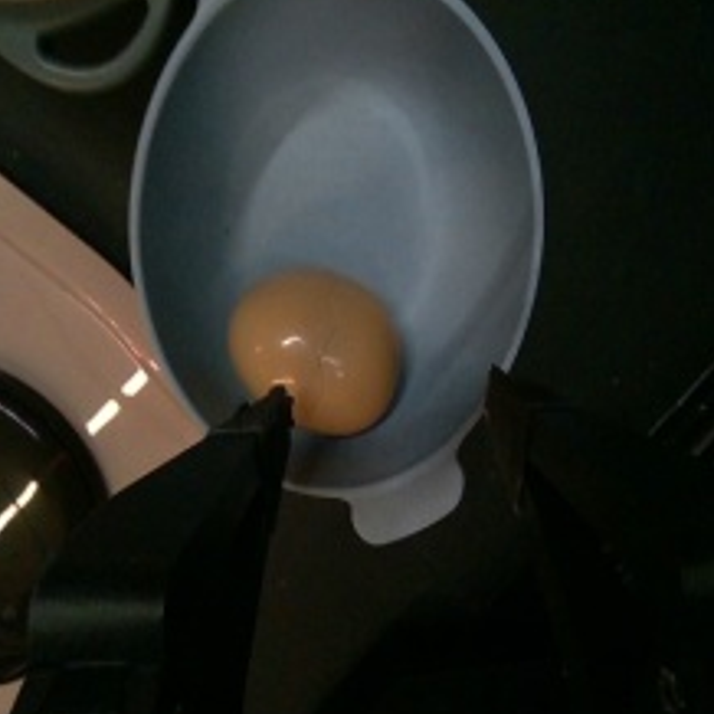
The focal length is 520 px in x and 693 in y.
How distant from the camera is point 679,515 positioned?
0.076 meters

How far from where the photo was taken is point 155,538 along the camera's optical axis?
0.262ft

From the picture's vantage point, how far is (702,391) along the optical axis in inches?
9.38

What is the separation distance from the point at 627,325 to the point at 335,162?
0.141 m

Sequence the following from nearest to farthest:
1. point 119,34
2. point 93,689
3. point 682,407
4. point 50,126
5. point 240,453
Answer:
point 93,689 → point 240,453 → point 119,34 → point 50,126 → point 682,407

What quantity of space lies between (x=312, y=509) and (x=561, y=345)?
124 mm

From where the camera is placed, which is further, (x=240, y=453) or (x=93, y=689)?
(x=240, y=453)

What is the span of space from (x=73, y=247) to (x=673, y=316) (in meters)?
0.247

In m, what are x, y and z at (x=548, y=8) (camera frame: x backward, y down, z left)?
(-0.191, -0.099, -0.072)

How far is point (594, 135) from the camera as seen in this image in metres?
0.204

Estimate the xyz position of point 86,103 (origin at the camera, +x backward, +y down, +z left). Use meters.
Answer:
(-0.181, -0.068, 0.097)

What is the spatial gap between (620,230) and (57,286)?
226mm

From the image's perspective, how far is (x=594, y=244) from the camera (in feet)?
0.707

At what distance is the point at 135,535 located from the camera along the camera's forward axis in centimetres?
8.0

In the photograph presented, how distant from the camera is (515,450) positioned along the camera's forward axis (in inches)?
5.01

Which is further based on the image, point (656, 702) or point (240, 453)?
point (240, 453)

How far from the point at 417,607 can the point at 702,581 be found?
195 mm

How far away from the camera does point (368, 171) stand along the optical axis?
183mm

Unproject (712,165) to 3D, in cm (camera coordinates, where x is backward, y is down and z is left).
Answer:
(-21.2, -6.0, -14.9)

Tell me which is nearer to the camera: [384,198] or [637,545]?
[637,545]

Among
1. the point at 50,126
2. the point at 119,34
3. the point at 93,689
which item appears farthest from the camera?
the point at 50,126

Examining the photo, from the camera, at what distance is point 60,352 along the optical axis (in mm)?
198

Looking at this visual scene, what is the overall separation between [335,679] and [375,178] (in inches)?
7.29
